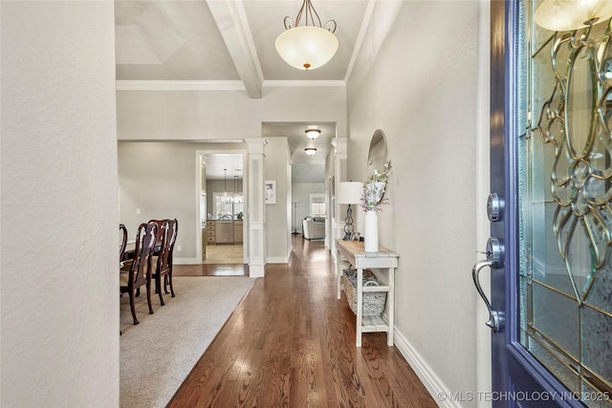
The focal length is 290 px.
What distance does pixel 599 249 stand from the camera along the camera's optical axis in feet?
1.83

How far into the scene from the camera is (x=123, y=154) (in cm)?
618

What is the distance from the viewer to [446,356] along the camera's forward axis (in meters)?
1.58

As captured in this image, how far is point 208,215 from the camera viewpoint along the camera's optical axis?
10.9 m

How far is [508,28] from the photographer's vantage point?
0.76 meters

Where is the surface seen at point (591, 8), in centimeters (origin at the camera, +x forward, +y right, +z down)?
(56, 54, -37)

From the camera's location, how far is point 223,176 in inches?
442

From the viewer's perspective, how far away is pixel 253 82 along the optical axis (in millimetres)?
4254

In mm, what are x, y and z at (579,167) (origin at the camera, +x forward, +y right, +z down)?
(600, 558, -74)

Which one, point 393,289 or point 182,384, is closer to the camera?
point 182,384

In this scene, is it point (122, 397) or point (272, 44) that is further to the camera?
point (272, 44)

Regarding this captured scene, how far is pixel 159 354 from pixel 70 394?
1.69 m

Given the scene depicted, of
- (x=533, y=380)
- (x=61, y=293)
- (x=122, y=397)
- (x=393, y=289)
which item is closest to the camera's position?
(x=533, y=380)

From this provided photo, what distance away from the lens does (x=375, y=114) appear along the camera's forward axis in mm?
3029

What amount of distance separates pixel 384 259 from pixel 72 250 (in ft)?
6.77

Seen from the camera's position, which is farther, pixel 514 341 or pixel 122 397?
pixel 122 397

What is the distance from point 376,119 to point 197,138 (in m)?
3.14

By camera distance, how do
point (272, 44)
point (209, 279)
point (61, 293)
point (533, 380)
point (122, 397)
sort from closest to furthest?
point (533, 380), point (61, 293), point (122, 397), point (272, 44), point (209, 279)

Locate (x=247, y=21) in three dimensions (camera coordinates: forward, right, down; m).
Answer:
(3.16, -0.63, -1.96)

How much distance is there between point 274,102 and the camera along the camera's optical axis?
4.87 meters

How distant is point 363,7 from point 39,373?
3.52 m

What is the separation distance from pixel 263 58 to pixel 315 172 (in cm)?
911

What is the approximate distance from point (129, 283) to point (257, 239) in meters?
2.19
